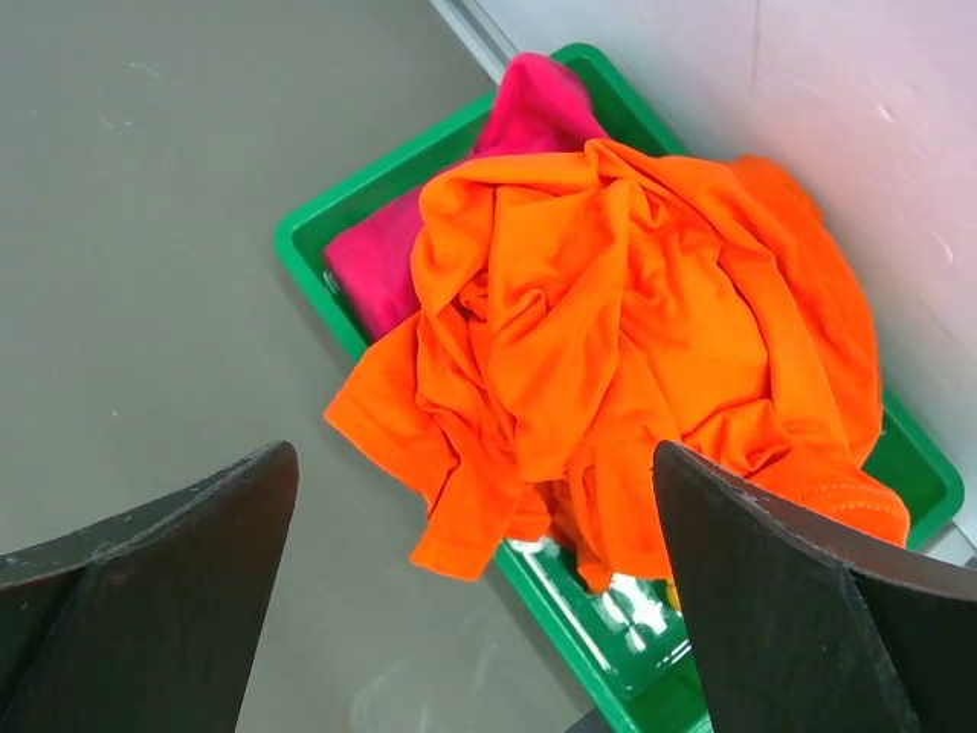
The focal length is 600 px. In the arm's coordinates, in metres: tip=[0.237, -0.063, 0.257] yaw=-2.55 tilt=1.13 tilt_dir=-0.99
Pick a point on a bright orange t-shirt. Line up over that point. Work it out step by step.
Bright orange t-shirt: pixel (611, 336)
Spot straight below the gripper: (468, 490)
Error right in the image ≈ 0.059 m
Error up in the image ≈ 0.061 m
Image right, in the arm's axes = (cos(yaw), sin(yaw)) = (cos(-2.55), sin(-2.55)) = (-0.830, -0.558)
Image up, in the arm's axes = (-sin(yaw), cos(yaw)) = (0.558, -0.830)
Move = error right × image right + error up × image up = 0.059 × (-0.830, -0.558) + 0.061 × (0.558, -0.830) = (-0.015, -0.084) m
Goal = tip + move = (0.237, -0.063) + (-0.015, -0.084) = (0.222, -0.147) m
Distance to move = √((-0.015)² + (-0.084)²) = 0.085 m
Lined up before moving (within 0.02 m)? 0.085 ≥ 0.02, so no
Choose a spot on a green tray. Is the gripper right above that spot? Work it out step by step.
Green tray: pixel (313, 245)
Spot straight below the gripper: (468, 490)
Error right in the image ≈ -0.099 m
Error up in the image ≈ 0.152 m
Image right, in the arm's axes = (cos(yaw), sin(yaw)) = (cos(-2.55), sin(-2.55)) = (-0.830, -0.558)
Image up, in the arm's axes = (-sin(yaw), cos(yaw)) = (0.558, -0.830)
Move = error right × image right + error up × image up = -0.099 × (-0.830, -0.558) + 0.152 × (0.558, -0.830) = (0.167, -0.071) m
Goal = tip + move = (0.237, -0.063) + (0.167, -0.071) = (0.404, -0.134) m
Distance to move = √(0.167² + (-0.071)²) = 0.181 m
Lined up (within 0.02 m)? 0.181 ≥ 0.02, so no
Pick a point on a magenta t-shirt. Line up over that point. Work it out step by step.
Magenta t-shirt: pixel (519, 115)
Spot straight below the gripper: (468, 490)
Error right in the image ≈ 0.030 m
Error up in the image ≈ 0.238 m
Image right, in the arm's axes = (cos(yaw), sin(yaw)) = (cos(-2.55), sin(-2.55)) = (-0.830, -0.558)
Image up, in the arm's axes = (-sin(yaw), cos(yaw)) = (0.558, -0.830)
Move = error right × image right + error up × image up = 0.030 × (-0.830, -0.558) + 0.238 × (0.558, -0.830) = (0.108, -0.214) m
Goal = tip + move = (0.237, -0.063) + (0.108, -0.214) = (0.345, -0.277) m
Distance to move = √(0.108² + (-0.214)²) = 0.240 m
Lined up before moving (within 0.02 m)? 0.240 ≥ 0.02, so no
